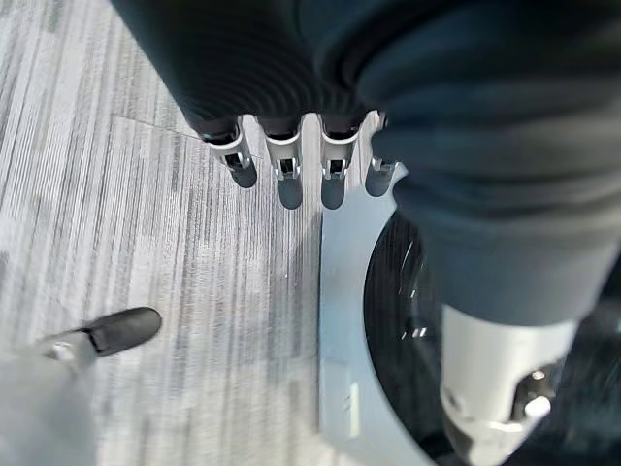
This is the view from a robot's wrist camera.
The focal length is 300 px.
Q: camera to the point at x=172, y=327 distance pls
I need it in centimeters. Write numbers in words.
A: fifty-four centimetres
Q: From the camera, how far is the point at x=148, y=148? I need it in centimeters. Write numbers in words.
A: fifty-six centimetres
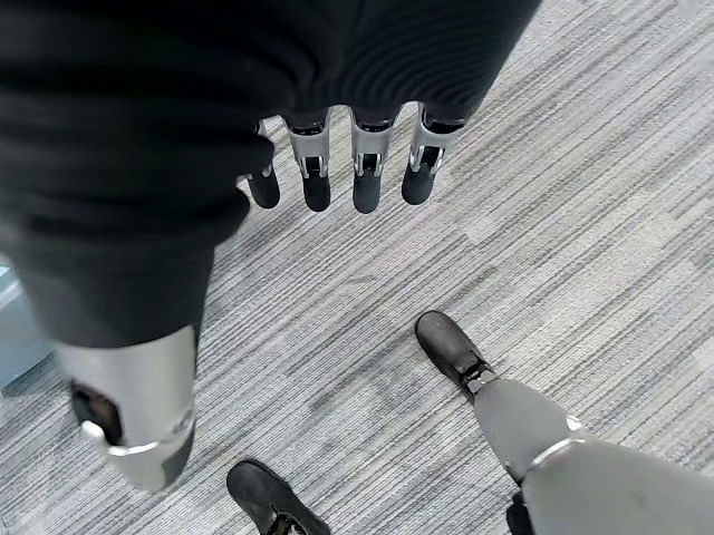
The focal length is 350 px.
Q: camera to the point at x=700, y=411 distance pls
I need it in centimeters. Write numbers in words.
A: fifty-three centimetres
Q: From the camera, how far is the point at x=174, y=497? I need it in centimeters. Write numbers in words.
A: fifty-five centimetres
